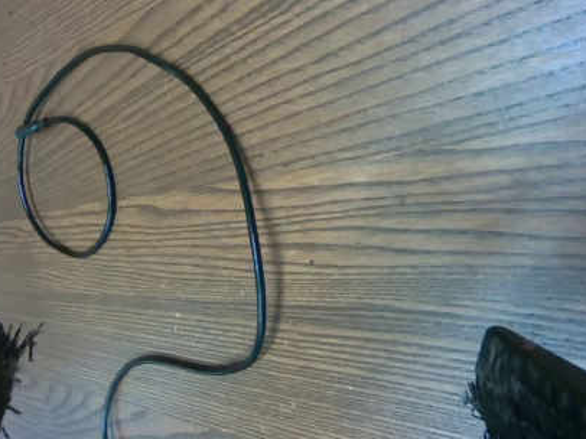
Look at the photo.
L/R offset to the dark curve seen at 33,126 from the tips (inches)? -> Left by 7.5 in
In gripper-forward terms, how far away is the dark curve seen at 33,126 from the tips (inches)? -> About 12.1 in
